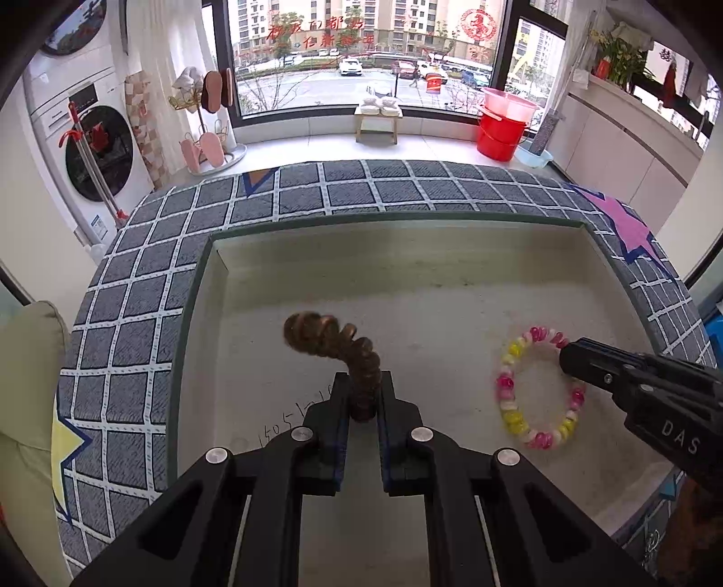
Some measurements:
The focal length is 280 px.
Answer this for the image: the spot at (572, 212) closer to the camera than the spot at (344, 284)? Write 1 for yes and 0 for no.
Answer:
0
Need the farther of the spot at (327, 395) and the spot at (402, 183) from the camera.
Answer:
the spot at (402, 183)
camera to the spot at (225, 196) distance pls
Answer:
23 cm
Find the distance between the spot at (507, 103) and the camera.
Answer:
114 cm
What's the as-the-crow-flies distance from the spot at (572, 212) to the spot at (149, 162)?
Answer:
185 cm
